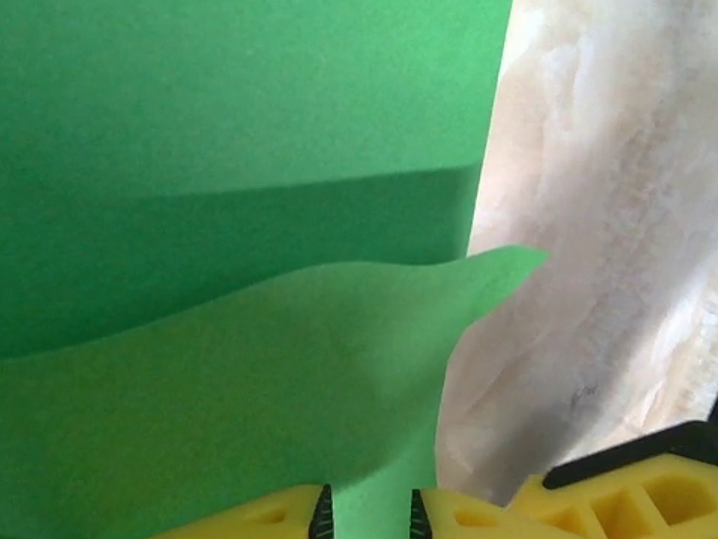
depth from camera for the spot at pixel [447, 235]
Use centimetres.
The camera is 9.5cm from the spot at pixel [447, 235].
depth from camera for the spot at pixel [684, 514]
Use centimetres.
The camera is 11.0cm from the spot at pixel [684, 514].
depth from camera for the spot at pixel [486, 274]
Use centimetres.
The camera is 10.5cm from the spot at pixel [486, 274].
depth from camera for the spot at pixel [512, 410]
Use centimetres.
The camera is 13.3cm from the spot at pixel [512, 410].
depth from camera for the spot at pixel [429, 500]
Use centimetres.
The camera is 8.3cm from the spot at pixel [429, 500].
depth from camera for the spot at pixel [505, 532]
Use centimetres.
The camera is 7.2cm from the spot at pixel [505, 532].
